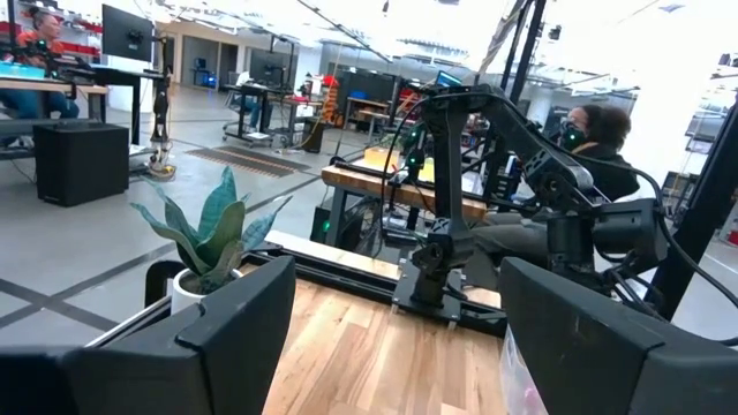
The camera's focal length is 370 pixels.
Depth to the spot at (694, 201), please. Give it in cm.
55.7 centimeters
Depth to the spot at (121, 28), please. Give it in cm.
345.8 centimeters
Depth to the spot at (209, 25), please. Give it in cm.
509.9 centimeters
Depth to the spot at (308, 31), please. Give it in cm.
495.2 centimeters
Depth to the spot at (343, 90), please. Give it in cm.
508.8 centimeters
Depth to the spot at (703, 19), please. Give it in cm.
390.6 centimeters
